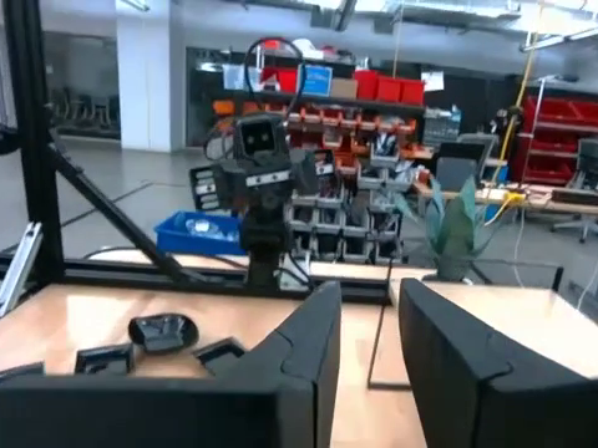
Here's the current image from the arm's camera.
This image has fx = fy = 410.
Camera-to-spot at (552, 147) range? Give it in metres.
3.86 m.

distance the spot at (584, 161) and the spot at (157, 135)
Give it in metres.
4.86 m.

The spot at (584, 161) vs the spot at (440, 156): how much deeper into the scene is the first? Give it in metres.
1.42 m.

Estimate the distance between the camera and the spot at (182, 359). Give it in metres.
0.54 m.

depth from camera for the spot at (157, 135)
Give it in metres.
5.30 m.

How far off is the spot at (390, 125) from whoever took this picture? Give it in metres.
2.22 m.

Could you estimate how far the spot at (588, 157) is from the camera? Give it in metres.
3.62 m.

